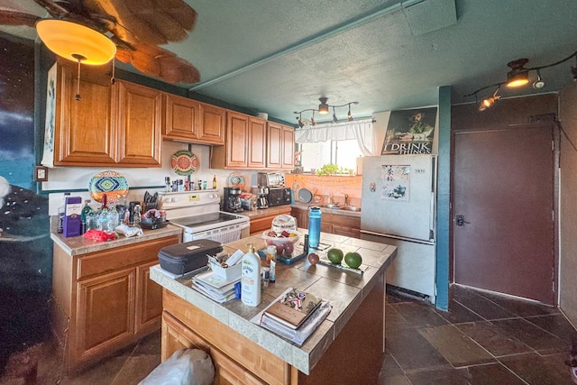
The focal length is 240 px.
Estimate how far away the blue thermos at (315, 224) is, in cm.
172.3
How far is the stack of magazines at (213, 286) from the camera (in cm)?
106.5
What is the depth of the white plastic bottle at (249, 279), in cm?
99.0
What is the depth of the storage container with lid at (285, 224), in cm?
171.4
